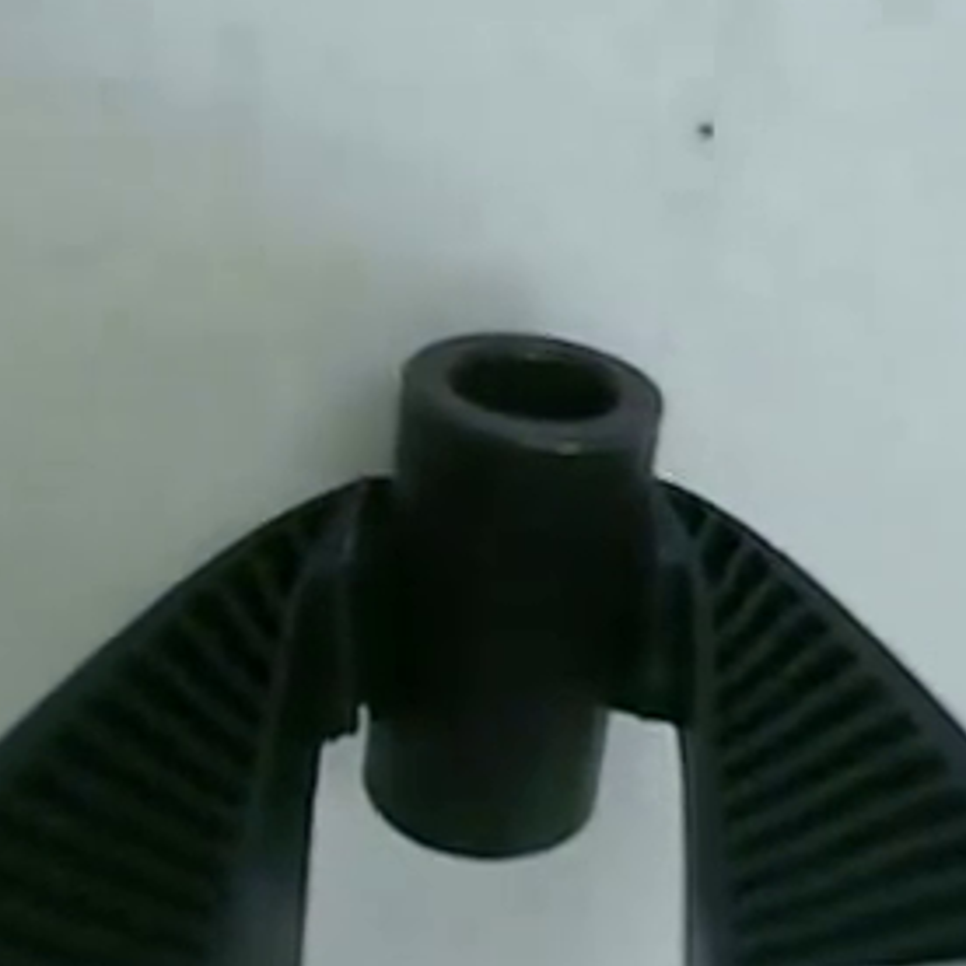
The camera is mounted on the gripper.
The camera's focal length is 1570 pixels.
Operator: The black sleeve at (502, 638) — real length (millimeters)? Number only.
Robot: 40
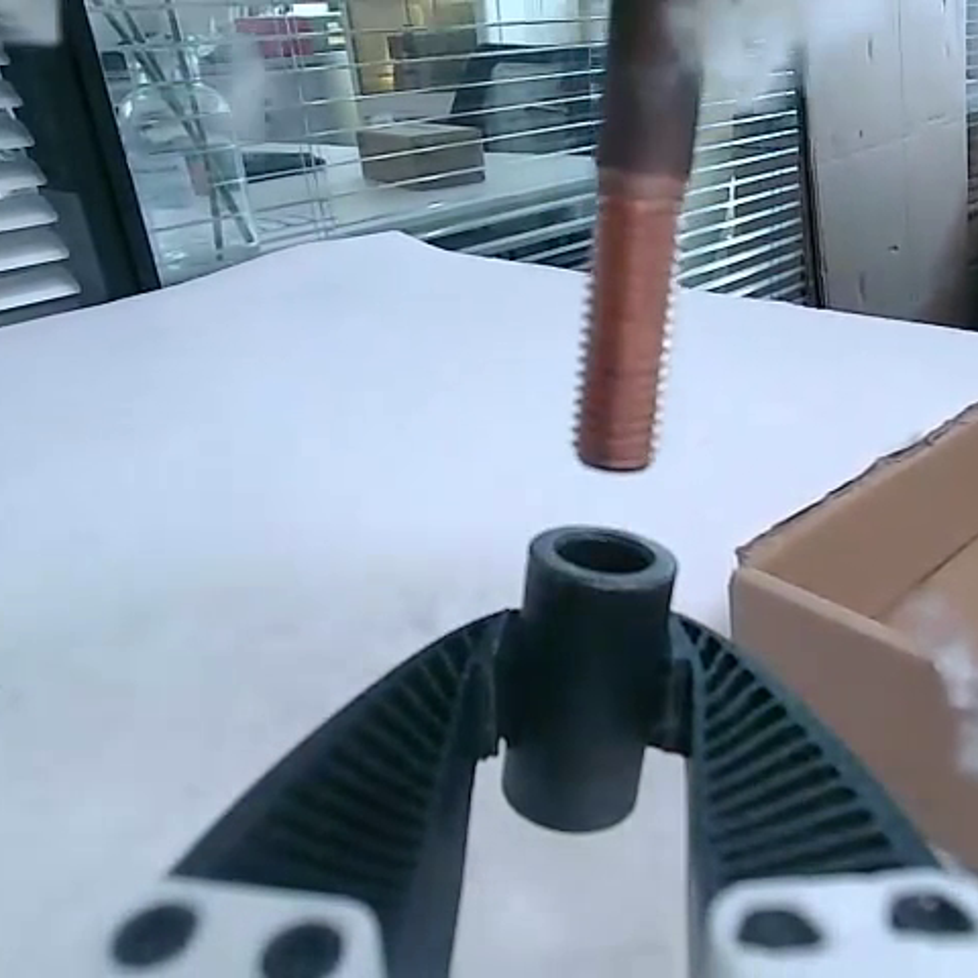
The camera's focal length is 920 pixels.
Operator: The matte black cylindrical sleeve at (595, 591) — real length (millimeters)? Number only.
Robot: 39
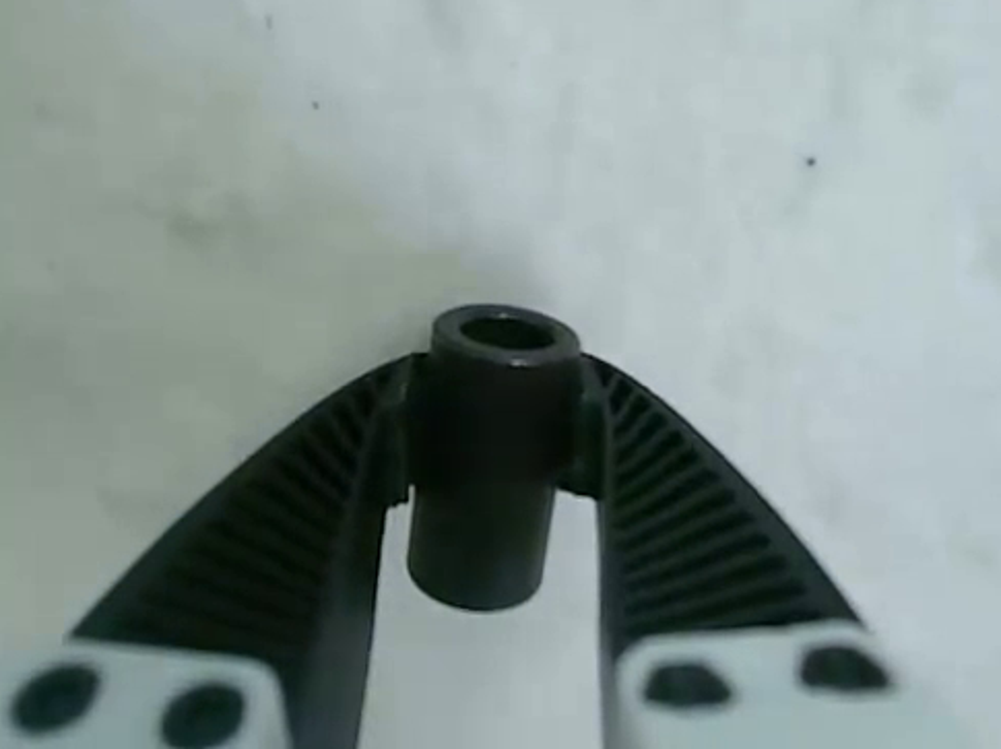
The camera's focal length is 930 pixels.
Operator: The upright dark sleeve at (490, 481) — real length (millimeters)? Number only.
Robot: 38
